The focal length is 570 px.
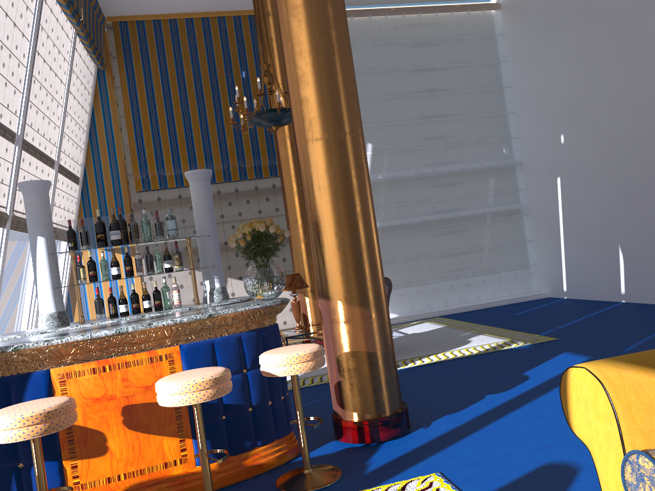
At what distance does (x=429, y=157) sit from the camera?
34.8ft

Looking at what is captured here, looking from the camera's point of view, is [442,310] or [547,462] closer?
[547,462]

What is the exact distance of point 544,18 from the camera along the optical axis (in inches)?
382

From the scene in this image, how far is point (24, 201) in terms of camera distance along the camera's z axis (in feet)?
14.2

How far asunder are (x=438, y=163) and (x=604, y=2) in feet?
12.1

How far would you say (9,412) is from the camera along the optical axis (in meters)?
2.64

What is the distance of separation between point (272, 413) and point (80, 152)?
7.17 m

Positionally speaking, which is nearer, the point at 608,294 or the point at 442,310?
the point at 608,294

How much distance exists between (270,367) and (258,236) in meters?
0.95

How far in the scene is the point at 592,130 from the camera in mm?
8894

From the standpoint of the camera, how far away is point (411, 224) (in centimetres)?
1047

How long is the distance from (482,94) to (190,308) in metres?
8.26

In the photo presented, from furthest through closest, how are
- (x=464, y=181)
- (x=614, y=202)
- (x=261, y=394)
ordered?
1. (x=464, y=181)
2. (x=614, y=202)
3. (x=261, y=394)

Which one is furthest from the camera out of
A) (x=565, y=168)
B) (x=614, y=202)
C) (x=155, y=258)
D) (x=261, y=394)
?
(x=565, y=168)

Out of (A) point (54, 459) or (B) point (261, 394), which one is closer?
(A) point (54, 459)

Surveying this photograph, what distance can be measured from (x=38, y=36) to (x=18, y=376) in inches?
205

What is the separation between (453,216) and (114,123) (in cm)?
622

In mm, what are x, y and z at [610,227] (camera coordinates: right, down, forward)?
(4200, -366, 8800)

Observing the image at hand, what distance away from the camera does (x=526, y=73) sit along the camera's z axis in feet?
34.2

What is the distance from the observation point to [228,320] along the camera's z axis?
352cm

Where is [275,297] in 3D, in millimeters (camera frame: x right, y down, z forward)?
(-433, 310, 3817)

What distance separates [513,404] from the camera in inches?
169

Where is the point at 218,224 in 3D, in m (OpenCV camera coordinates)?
(-2.12, -0.48, 9.91)
